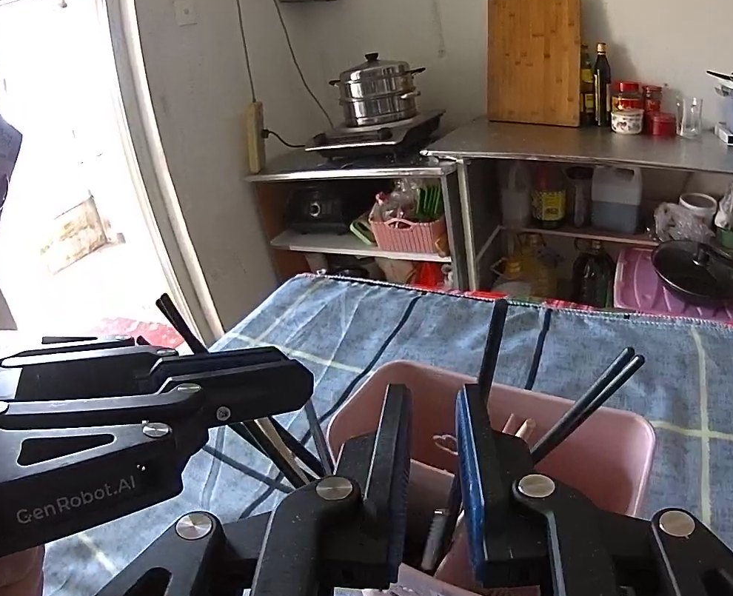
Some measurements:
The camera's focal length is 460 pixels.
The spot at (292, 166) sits 1.407 metres from the camera.
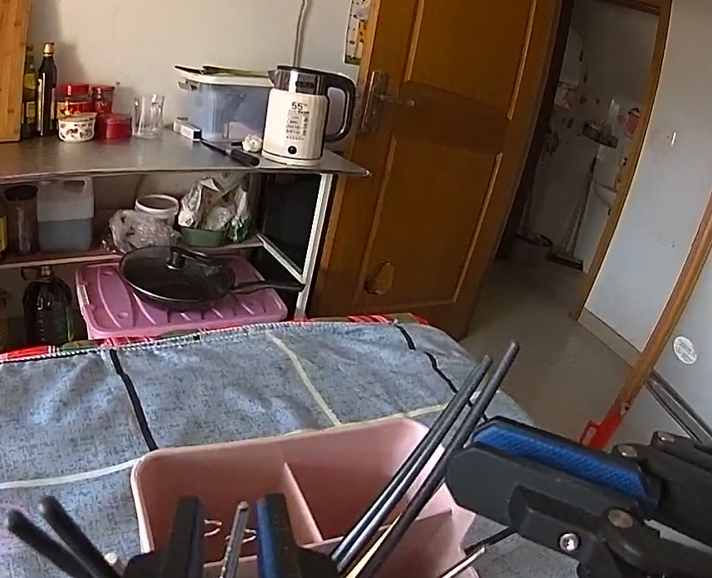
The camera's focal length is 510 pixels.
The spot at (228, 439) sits 0.394 metres from the camera.
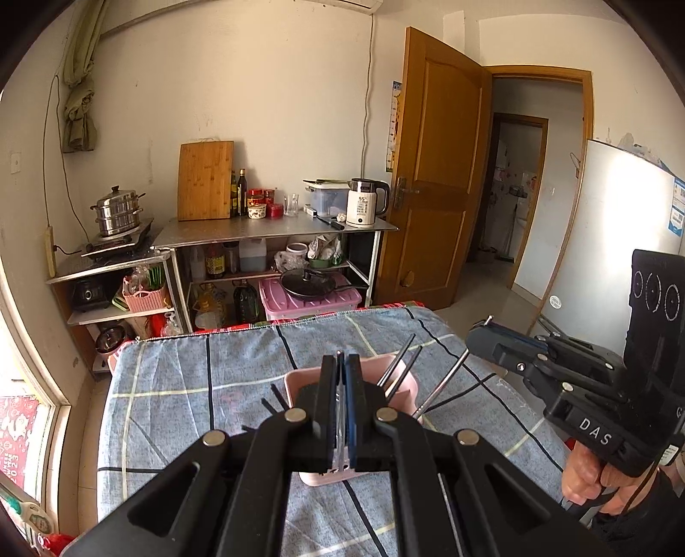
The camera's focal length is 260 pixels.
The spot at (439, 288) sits 1.922 metres from the camera.
